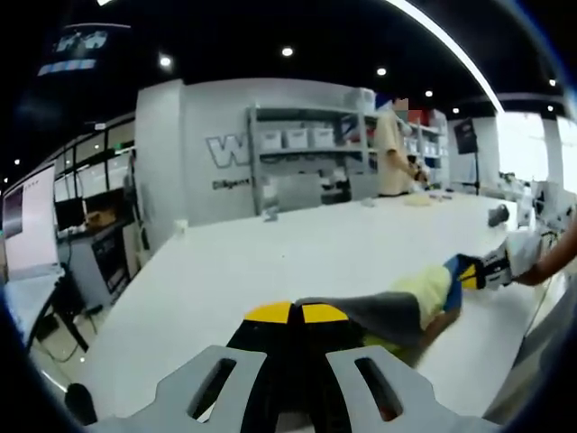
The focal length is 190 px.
Comparing the point at [357, 294] with the point at [425, 154], the object at greater depth is the point at [425, 154].
Straight-line distance, the point at [219, 176] to the point at [212, 130]: 0.7m.
Seen from the camera, the point at [304, 135] lies further off than the point at [437, 225] by about 1.6m.
In camera coordinates, the point at [441, 231] has a depth of 0.6m.
